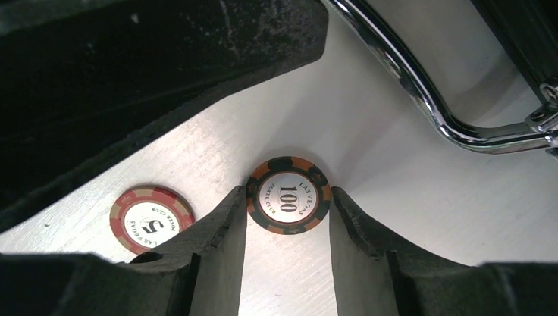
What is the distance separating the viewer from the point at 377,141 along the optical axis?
14.1cm

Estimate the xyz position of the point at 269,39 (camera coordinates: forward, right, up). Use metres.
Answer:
(0.066, -0.002, 0.024)

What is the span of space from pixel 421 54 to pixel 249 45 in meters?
0.089

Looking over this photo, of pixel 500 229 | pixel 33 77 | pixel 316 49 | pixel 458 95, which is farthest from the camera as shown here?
pixel 500 229

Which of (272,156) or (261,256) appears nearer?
(272,156)

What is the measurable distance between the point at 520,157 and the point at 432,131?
4.4cm

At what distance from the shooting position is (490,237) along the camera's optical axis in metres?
0.159

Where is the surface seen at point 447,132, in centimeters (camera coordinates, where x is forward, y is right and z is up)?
(12.9, 6.9, 1.1)

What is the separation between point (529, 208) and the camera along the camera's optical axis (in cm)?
15.2

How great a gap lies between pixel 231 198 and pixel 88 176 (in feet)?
0.237

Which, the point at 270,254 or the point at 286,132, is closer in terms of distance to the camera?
the point at 286,132

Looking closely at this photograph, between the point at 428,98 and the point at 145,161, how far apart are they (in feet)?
0.402

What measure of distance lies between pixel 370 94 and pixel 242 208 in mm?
69

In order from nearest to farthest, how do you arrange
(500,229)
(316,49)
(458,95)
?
(316,49) → (458,95) → (500,229)

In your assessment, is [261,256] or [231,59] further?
[261,256]

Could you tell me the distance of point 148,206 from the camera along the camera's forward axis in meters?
0.155

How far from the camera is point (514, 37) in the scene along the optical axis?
105mm

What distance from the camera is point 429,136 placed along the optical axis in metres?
0.140

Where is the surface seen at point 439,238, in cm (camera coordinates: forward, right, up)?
(16.0, 8.1, -4.0)

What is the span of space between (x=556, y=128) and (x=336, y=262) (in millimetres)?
88

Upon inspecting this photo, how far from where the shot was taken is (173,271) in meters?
0.056

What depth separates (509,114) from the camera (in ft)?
0.440

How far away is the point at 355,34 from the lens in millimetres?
125
